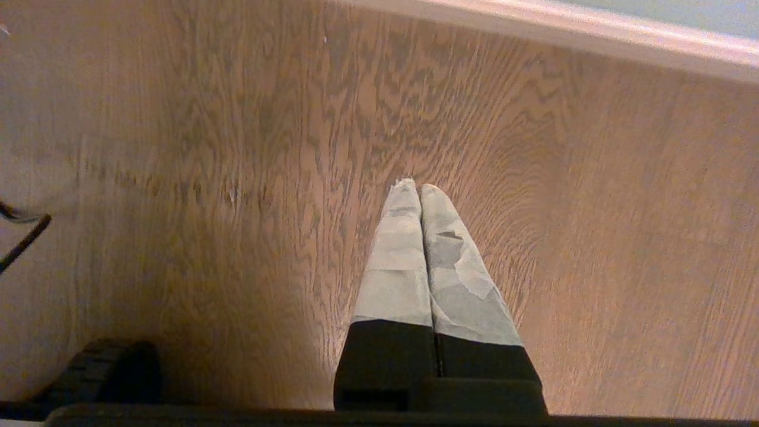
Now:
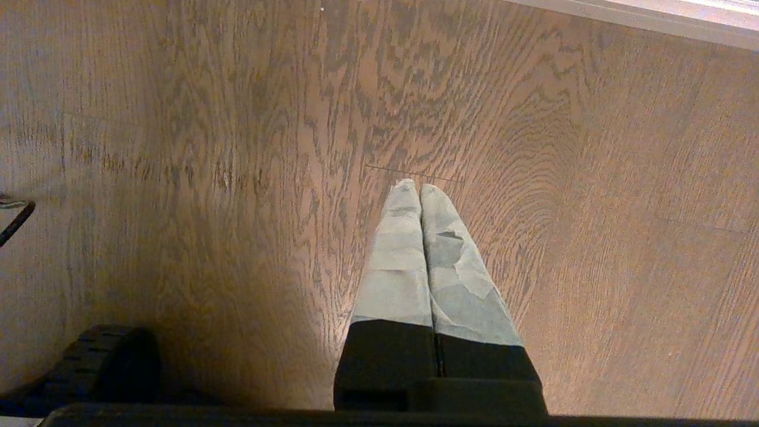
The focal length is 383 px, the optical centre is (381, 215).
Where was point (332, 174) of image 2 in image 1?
[333, 191]
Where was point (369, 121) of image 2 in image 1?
[368, 141]
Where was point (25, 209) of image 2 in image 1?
[38, 225]
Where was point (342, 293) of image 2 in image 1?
[341, 306]
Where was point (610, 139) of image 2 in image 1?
[593, 157]
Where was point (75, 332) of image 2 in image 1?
[78, 346]
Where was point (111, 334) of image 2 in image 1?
[115, 346]
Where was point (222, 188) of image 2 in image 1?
[228, 204]
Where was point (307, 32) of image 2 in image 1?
[311, 60]
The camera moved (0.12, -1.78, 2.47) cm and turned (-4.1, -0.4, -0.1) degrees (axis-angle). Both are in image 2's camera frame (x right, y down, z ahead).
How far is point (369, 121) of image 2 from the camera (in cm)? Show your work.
Same point in image 1: (368, 141)
Lens distortion: small
Corrected for the turn = (368, 141) rotated by (4.1, 0.4, 0.1) degrees = (371, 112)
Shift in y = 112 - 121 = -9 px, too small to triangulate
Depth: about 47.3 cm
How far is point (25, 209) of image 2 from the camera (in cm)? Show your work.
Same point in image 1: (38, 225)
Lens distortion: small
Corrected for the turn = (38, 225) rotated by (4.1, 0.4, 0.1) degrees = (43, 197)
Shift in x = 43 - 25 = 18 px
Pixels from centre = 43 - 381 = -338 px
Depth = (focal length * move right - pixels from centre * move ahead) / shift = (383 * 0.12 - (-338) * 2.47) / 18 = (45.96 - (-834.86)) / 18 = 880.82 / 18 = 48.9 cm
